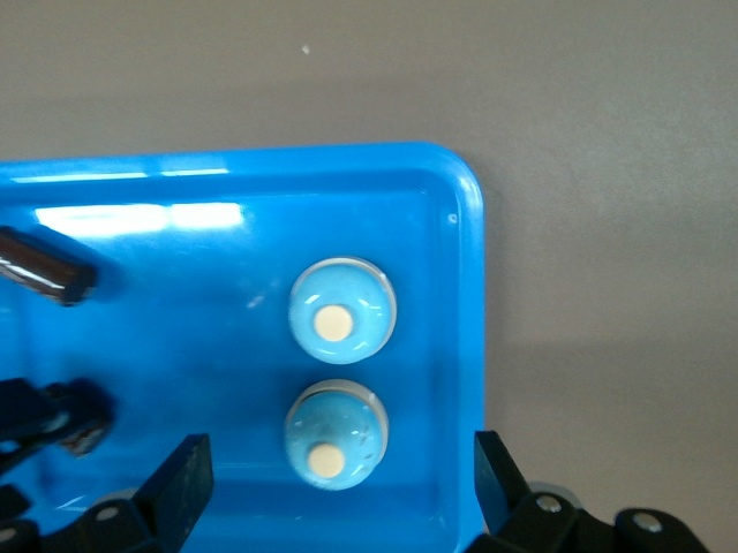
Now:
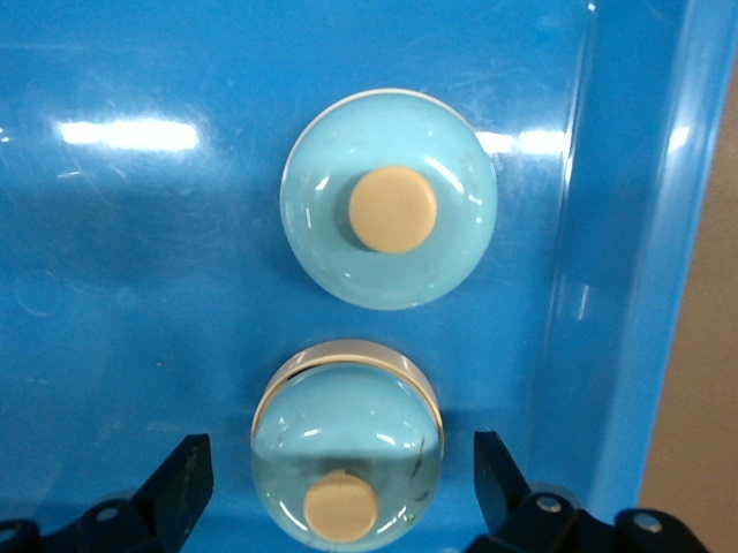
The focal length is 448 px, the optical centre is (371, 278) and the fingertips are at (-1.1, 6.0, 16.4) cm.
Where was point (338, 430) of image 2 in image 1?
[324, 423]
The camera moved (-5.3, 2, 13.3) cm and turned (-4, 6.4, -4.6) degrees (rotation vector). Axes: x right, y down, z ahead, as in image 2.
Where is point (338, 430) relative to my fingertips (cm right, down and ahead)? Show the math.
Match in image 1: (324, 423)
Lens distortion: small
With the camera's turn undone = (324, 423) rotated by (4, -6.4, 4.6) degrees = (264, 385)
Shift in x = 264 − 338 = -74 px
Pixels from centre = 264 − 371 = -107 px
Depth = (focal length × move right − pixels from centre × move ahead) / shift = (448 × (-5.3) − (-107) × 13.3) / (-74) = (-2374.4 − (-1423.1)) / (-74) = -951.3 / (-74) = 12.9 cm
Right of the camera = (x − centre x) × depth / focal length = (338 − 371) × 12.9 / 448 = -1.0 cm
Down from the camera = (y − centre y) × depth / focal length = (430 − 278) × 12.9 / 448 = 4.4 cm
Offset = (right, down, depth) − fingertips = (-1.0, 4.4, 12.9) − (-1.1, 6.0, 16.4) = (0.1, -1.6, -3.5) cm
Between the fingers? no
